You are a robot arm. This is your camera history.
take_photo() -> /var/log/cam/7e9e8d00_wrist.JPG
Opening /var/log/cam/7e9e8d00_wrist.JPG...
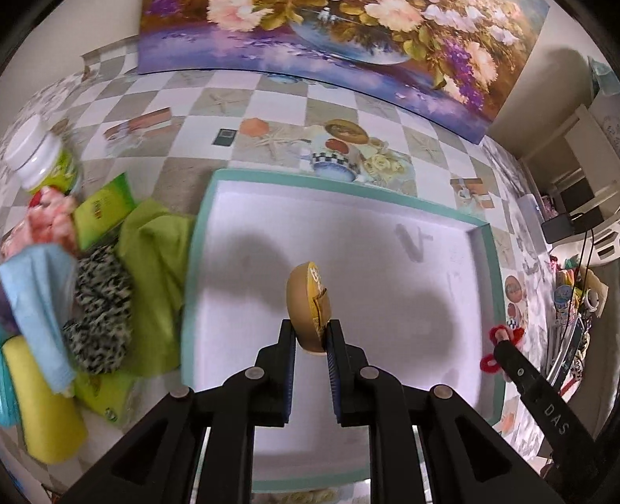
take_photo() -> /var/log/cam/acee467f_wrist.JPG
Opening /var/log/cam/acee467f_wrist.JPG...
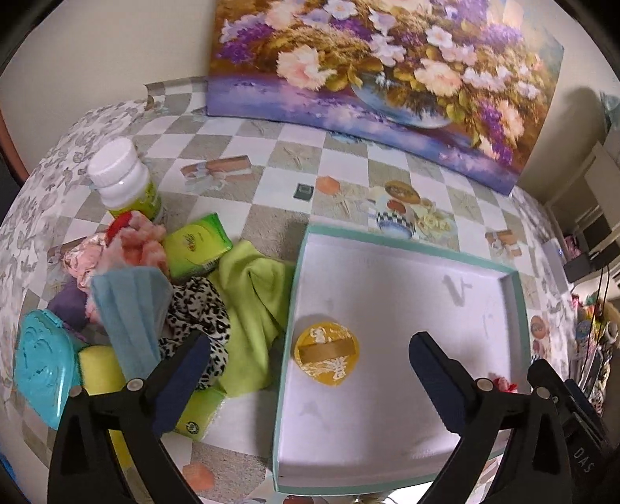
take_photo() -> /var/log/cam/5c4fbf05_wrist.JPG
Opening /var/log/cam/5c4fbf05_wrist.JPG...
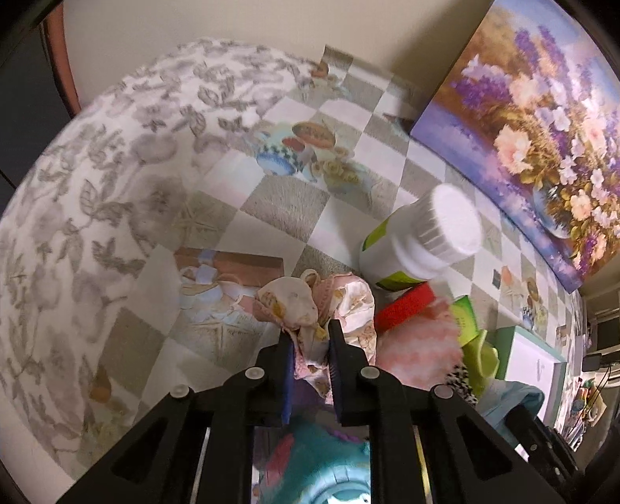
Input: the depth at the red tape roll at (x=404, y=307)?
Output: 0.162 metres
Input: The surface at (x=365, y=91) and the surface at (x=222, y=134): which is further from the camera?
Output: the surface at (x=365, y=91)
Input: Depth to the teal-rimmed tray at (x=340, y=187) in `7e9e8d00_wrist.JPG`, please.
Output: 0.198 metres
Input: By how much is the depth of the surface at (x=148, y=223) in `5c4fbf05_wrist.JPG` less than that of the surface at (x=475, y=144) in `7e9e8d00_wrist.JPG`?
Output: 0.158 metres
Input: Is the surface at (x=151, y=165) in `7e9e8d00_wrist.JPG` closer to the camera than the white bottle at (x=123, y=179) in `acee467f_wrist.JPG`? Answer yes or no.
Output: no
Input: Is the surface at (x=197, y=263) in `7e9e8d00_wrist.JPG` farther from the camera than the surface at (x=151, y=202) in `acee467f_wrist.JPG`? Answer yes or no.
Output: no
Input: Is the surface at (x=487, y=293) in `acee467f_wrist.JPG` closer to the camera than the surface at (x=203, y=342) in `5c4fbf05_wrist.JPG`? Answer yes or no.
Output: no
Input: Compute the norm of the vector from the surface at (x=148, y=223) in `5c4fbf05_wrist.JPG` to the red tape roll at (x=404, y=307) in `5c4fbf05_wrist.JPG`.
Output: 0.224 metres
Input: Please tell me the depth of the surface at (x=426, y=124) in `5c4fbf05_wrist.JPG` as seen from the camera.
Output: 0.290 metres
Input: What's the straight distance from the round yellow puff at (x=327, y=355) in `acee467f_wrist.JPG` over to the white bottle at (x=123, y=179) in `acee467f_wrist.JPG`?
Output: 0.232 metres
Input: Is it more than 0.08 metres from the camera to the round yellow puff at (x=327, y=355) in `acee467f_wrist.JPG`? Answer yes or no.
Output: yes
